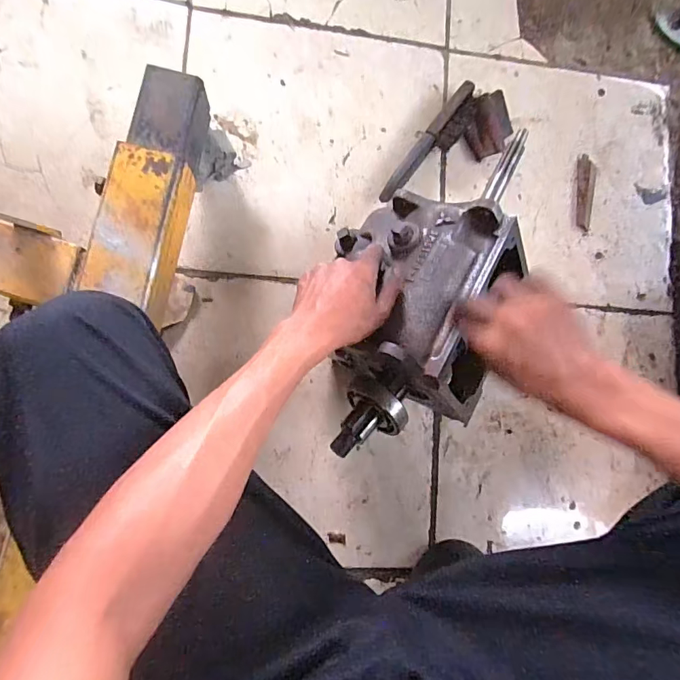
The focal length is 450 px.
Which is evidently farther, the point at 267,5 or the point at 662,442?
the point at 267,5

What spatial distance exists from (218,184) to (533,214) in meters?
0.488

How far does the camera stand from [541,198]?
711 mm

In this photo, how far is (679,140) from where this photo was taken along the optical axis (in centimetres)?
75.0

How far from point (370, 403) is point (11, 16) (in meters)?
0.735

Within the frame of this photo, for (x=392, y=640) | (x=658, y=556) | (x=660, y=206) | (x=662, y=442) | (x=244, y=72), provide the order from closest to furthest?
(x=662, y=442), (x=392, y=640), (x=658, y=556), (x=244, y=72), (x=660, y=206)

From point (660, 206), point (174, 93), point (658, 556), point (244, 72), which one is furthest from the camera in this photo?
point (660, 206)

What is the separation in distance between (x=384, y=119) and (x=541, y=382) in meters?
0.513

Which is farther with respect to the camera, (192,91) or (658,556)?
(192,91)

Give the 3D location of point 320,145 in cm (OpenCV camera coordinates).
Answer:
(-2.9, -29.4, 67.4)

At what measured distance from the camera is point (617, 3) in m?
0.761

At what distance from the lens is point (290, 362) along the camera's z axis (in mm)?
359

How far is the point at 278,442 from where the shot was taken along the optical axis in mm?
625

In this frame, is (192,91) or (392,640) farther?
(192,91)

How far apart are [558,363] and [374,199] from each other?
1.363 feet

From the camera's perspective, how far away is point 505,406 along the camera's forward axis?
2.212 ft

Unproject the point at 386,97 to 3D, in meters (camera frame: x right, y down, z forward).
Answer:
(0.072, -0.378, 0.694)

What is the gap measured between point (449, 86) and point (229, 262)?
1.475 ft

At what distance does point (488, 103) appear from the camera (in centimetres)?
68.8

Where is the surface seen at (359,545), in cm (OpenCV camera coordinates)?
(2.7, 28.7, 62.2)

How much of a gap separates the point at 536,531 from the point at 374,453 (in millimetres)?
269

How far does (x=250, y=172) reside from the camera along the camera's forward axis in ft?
2.147

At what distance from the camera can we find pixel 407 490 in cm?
64.8
